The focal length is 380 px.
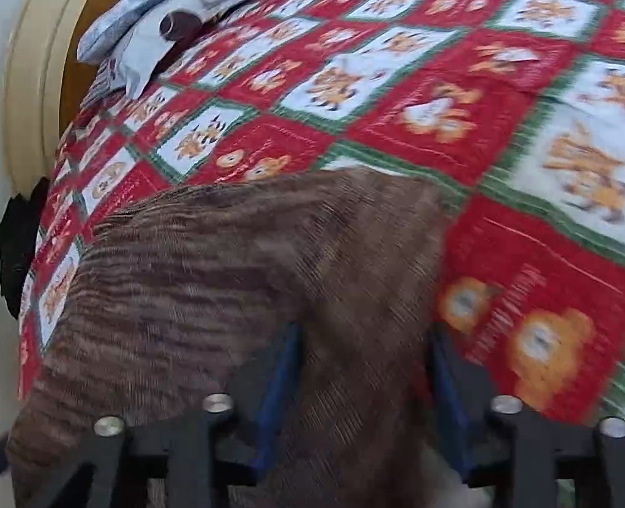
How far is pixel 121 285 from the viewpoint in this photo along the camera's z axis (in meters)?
0.166

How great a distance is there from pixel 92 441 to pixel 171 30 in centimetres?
64.9

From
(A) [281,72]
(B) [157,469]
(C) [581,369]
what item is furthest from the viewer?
(A) [281,72]

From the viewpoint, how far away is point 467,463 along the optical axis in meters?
0.064

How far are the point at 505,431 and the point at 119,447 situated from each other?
84mm

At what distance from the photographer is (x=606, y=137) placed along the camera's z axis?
5.70 inches

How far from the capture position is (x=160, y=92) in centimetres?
46.0

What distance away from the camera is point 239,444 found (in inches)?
2.86

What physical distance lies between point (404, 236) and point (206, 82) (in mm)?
366

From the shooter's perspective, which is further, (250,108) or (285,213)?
(250,108)

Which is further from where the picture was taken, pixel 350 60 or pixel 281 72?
pixel 281 72

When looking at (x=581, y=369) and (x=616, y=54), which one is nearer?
(x=581, y=369)

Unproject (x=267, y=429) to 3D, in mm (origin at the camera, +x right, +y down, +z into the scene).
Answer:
(-11, 39, 78)

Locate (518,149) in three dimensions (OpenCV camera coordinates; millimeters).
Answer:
(104, -53, 165)

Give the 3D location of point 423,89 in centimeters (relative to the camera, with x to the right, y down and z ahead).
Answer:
(7.0, -10.7, 22.0)

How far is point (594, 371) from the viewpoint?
4.07 inches

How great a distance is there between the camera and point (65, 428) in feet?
0.444

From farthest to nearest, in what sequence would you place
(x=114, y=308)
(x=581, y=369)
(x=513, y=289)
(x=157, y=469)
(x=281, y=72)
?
1. (x=281, y=72)
2. (x=114, y=308)
3. (x=513, y=289)
4. (x=581, y=369)
5. (x=157, y=469)

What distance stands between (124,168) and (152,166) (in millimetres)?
64

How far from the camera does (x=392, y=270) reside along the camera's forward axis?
0.121m

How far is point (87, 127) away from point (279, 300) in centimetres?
71.3

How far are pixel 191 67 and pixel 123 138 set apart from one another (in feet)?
0.467

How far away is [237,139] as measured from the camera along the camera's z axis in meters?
0.278
